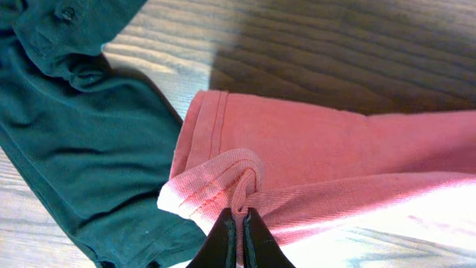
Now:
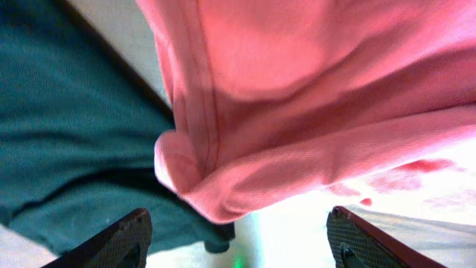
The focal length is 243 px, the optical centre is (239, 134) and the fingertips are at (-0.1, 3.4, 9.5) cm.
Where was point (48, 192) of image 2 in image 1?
[116, 205]
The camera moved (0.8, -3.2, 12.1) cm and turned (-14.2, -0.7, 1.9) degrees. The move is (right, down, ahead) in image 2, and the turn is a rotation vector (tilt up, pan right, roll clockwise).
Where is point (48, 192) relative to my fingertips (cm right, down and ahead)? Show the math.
In image 1: (116, 205)
Lens distortion: small
Without the rotation = (116, 205) rotated by (14.2, 0.7, -1.9) degrees = (126, 146)
Shift in x = 126 - 48 = 78 px
Pixels from centre = 126 - 239 = -113 px
Depth = (focal length · move right - pixels from centre · move ahead) / shift = (243 · 0.8 - (-113) · 12.1) / 78 = (194.4 - (-1367.3)) / 78 = 1561.7 / 78 = 20.0 cm
Right of the camera ≈ -16.0 cm
Down from the camera ≈ 4.9 cm
Offset = (right, down, depth) - fingertips = (-16.0, 4.9, 20.0) - (-0.1, 3.4, 9.5) = (-15.9, 1.5, 10.5) cm
Between the fingers? no
